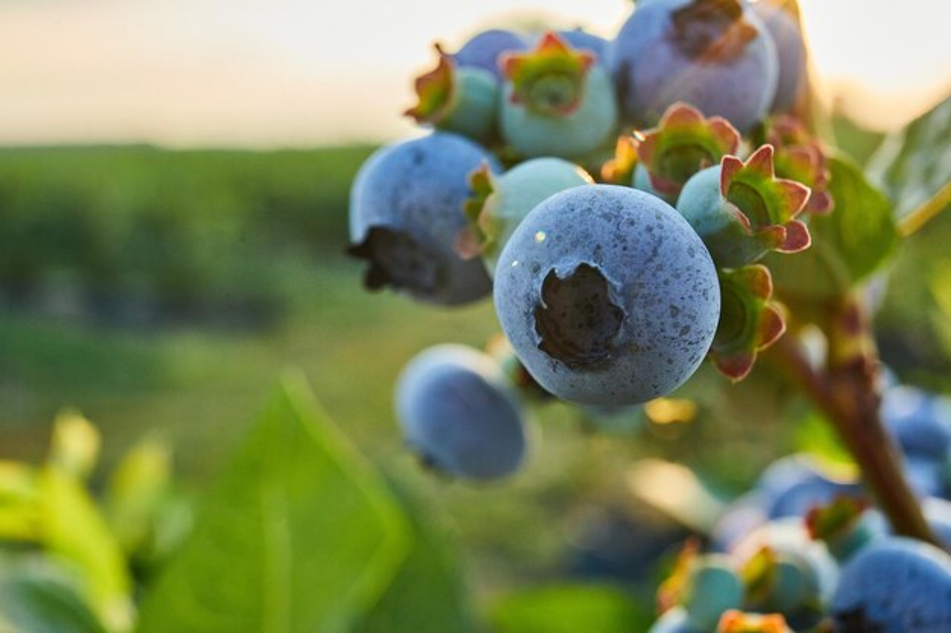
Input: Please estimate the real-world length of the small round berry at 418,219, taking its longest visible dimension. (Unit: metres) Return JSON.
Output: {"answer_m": 0.013}
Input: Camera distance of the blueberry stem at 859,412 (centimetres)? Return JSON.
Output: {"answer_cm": 15.9}
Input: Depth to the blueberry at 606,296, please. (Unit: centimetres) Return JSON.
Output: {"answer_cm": 11.2}
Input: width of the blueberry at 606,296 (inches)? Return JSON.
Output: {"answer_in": 0.6}
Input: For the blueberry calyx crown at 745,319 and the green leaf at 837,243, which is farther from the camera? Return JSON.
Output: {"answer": "green leaf"}
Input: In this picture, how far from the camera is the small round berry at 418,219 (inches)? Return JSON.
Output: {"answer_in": 5.5}
